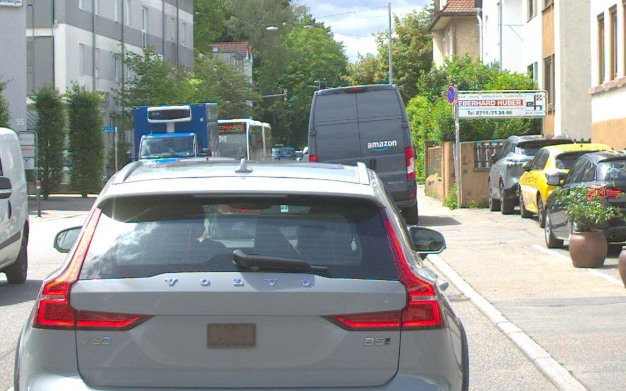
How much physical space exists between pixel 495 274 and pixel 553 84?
104 ft

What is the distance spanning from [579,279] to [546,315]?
469 centimetres

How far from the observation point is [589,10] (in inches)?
1979

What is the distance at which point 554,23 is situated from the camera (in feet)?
182

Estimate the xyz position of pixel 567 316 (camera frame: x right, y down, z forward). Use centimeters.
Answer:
(235, 111, 1783)

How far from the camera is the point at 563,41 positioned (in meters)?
53.7

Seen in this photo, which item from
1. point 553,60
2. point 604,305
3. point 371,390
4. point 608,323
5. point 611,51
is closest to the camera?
point 371,390

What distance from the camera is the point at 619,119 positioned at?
42.9 m

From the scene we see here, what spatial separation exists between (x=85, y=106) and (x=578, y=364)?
58.1 meters

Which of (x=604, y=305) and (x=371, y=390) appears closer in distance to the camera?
(x=371, y=390)

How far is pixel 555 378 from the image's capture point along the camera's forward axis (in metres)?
13.4

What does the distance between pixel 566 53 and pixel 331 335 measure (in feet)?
153

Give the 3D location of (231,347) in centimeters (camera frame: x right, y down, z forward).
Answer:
(-30, 56, 711)

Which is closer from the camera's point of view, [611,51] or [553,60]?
[611,51]

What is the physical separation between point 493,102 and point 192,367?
144 feet

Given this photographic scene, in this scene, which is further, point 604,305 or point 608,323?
point 604,305

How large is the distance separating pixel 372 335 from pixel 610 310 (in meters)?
11.4

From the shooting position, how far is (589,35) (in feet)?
165

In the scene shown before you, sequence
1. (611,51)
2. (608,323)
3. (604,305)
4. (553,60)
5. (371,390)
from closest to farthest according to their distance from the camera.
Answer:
(371,390), (608,323), (604,305), (611,51), (553,60)

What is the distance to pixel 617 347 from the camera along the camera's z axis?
49.2ft

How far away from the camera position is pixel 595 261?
2400 centimetres

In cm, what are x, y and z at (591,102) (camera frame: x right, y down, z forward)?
(728, -242, 5029)

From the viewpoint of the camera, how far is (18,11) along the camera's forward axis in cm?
5981
